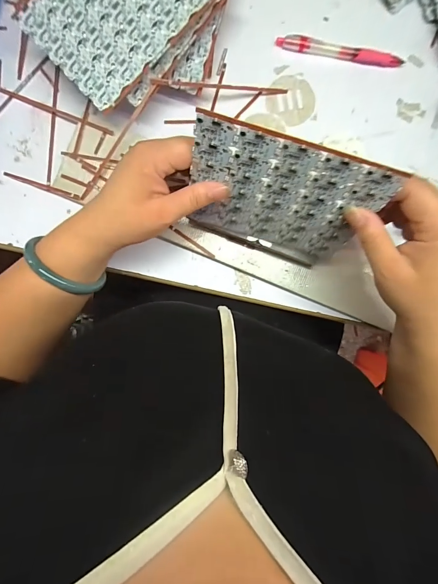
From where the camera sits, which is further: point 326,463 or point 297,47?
point 297,47

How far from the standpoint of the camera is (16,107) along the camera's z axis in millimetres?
315

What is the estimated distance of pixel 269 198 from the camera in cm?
24.6

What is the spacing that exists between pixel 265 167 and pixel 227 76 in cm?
18.2

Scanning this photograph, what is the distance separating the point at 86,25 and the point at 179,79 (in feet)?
0.298

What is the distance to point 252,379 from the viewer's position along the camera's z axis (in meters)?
0.249

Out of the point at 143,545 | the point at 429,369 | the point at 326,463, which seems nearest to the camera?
the point at 143,545

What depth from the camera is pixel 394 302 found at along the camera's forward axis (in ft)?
0.790

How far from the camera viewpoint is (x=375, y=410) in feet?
0.720

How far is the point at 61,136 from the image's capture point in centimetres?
31.5

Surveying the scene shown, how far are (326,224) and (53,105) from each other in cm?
30.9

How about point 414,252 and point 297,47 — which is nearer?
point 414,252

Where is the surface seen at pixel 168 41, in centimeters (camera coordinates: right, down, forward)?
(-4.6, -23.3, 27.6)

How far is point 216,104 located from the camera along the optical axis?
327 millimetres

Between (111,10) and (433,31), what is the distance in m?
0.349

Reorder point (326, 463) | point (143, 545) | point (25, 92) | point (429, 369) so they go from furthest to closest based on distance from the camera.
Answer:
point (25, 92) > point (429, 369) > point (326, 463) > point (143, 545)

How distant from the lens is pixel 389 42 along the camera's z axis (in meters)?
0.340

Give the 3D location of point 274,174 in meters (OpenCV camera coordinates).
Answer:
(0.042, -0.088, 0.223)

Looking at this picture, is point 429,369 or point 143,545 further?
point 429,369

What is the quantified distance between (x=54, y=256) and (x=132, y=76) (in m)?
0.184

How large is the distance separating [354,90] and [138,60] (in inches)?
9.24

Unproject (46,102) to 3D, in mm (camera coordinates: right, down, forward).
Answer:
(-183, -201, 316)

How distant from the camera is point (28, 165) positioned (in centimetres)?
31.8
